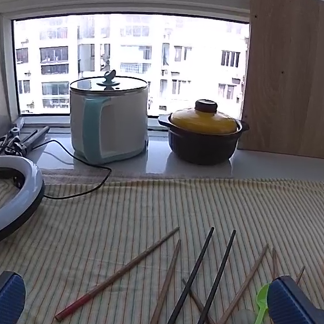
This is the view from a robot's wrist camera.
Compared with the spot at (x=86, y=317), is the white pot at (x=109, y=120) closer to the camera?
No
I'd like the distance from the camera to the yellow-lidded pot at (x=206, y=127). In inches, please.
23.0
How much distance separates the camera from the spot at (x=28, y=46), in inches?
27.5
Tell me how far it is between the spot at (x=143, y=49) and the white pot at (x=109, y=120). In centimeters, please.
28.3
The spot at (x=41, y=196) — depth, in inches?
16.3
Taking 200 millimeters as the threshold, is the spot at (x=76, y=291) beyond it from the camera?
Yes
